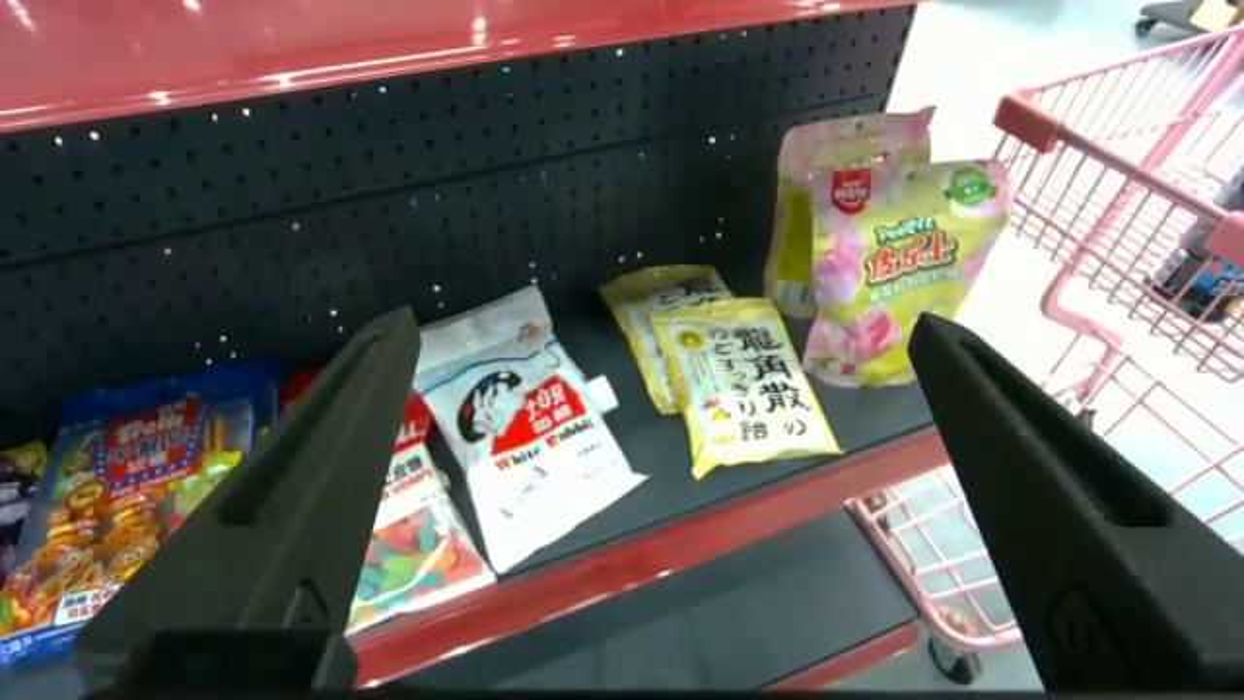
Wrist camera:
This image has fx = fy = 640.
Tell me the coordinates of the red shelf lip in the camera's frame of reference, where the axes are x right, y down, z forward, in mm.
[-139, -83, 172]
